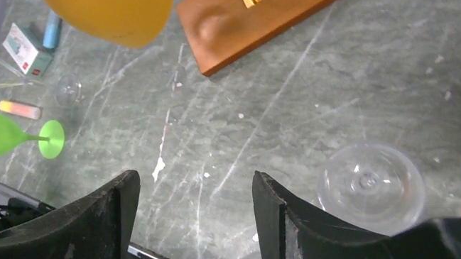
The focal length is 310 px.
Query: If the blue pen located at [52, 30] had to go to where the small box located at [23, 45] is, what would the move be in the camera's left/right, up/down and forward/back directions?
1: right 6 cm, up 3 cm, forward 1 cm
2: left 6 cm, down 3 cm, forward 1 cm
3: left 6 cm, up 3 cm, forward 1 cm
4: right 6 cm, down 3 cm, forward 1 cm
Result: 2
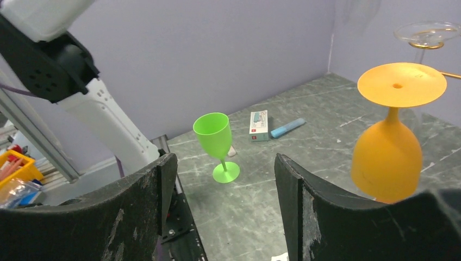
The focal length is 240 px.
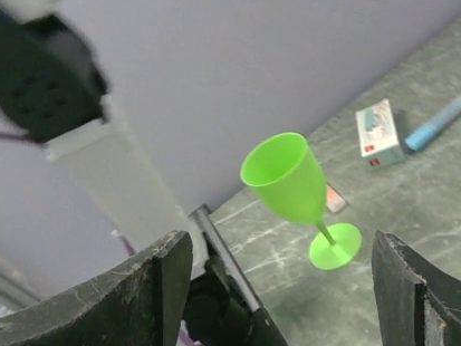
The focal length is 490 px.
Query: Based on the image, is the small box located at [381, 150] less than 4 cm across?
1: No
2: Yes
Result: 1
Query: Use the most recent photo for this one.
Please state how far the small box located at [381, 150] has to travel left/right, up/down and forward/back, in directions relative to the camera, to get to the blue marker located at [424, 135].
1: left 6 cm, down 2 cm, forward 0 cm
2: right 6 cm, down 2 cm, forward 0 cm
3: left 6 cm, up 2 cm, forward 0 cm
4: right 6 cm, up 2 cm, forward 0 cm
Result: 4
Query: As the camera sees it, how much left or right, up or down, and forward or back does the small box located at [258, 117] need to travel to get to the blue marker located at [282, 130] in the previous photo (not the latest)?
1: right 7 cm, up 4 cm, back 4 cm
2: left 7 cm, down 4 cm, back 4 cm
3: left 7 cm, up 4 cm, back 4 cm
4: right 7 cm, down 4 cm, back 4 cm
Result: 4
